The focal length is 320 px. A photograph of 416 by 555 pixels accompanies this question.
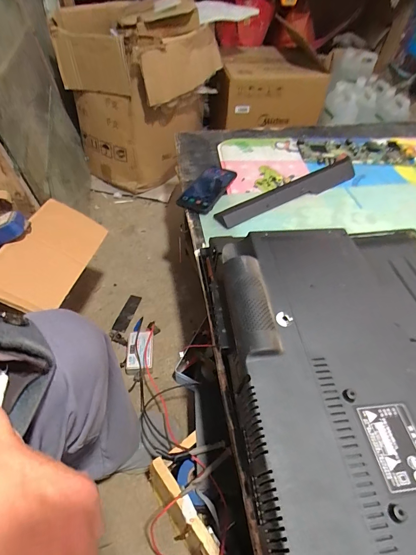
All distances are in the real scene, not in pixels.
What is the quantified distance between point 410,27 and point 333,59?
0.308m

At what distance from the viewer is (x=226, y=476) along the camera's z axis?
1.806 ft

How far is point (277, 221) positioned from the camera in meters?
0.634

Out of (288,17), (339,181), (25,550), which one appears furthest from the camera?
(288,17)

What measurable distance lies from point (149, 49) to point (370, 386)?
3.033ft

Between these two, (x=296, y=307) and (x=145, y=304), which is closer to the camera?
(x=296, y=307)

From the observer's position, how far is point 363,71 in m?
1.337

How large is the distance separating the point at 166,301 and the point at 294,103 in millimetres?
842

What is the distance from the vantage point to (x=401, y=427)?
12.43 inches

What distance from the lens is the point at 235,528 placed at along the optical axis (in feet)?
1.721

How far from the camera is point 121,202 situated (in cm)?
113.9

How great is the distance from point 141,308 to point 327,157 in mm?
615

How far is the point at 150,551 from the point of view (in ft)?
1.738

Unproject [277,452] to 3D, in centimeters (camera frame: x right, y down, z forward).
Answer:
(6.6, 16.4, 29.7)

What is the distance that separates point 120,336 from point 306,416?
0.543 m

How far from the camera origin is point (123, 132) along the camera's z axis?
1010 millimetres

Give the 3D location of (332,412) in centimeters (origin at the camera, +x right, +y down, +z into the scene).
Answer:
(12.7, 13.8, 32.4)

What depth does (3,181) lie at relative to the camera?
64.0 cm

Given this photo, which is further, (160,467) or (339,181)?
(339,181)

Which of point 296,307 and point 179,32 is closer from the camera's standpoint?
point 296,307

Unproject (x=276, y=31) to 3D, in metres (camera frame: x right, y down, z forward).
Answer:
(0.333, -1.188, 1.532)

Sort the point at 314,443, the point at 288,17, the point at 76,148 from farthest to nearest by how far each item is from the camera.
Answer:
the point at 288,17 → the point at 76,148 → the point at 314,443

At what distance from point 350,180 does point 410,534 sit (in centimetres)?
67.9
